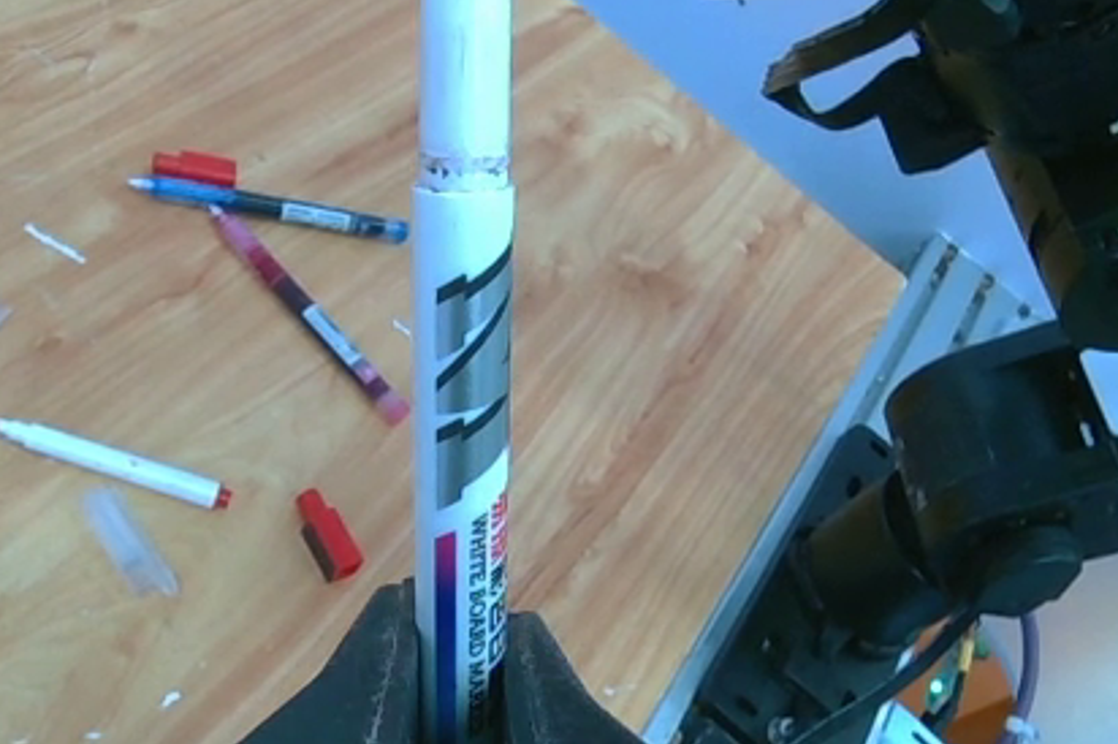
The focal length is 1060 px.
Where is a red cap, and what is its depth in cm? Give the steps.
Pixel: (329, 538)
Edges: (304, 495), (348, 574)
Apparent size = √((348 - 304)² + (574 - 495)²) = 90 px
True size ≈ 3.4 cm
Depth = focal length · true size / apparent size = 1060 · 3.4 / 90 = 40.0 cm
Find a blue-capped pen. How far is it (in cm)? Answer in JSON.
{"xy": [177, 191], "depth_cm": 43.7}
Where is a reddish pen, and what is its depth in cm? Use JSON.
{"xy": [240, 237], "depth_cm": 43.7}
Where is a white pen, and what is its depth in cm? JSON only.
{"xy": [112, 462], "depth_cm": 36.6}
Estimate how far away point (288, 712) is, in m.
0.102
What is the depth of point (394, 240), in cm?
47.7
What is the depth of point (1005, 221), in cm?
65.5
